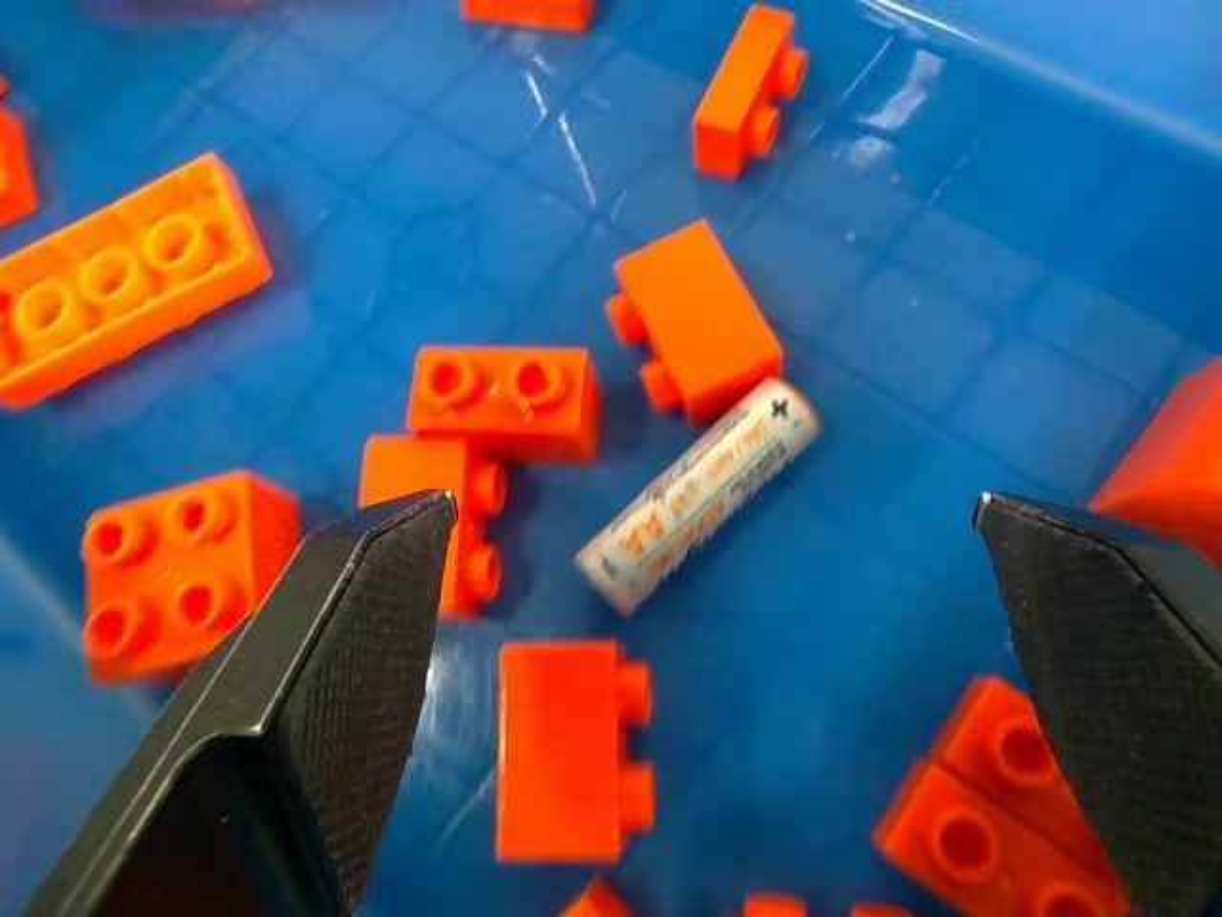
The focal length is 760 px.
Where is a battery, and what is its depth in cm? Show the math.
Pixel: (770, 425)
Edges: (598, 589), (800, 396)
Span in the image = √((800 − 598)² + (589 − 396)²) = 279 px
Actual span ≈ 4.9 cm
Distance = focal length × actual span ÷ span in the image = 760 × 4.9 ÷ 279 = 13.3 cm
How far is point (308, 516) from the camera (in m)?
0.147
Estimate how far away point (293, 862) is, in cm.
6.3
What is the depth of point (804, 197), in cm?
16.0
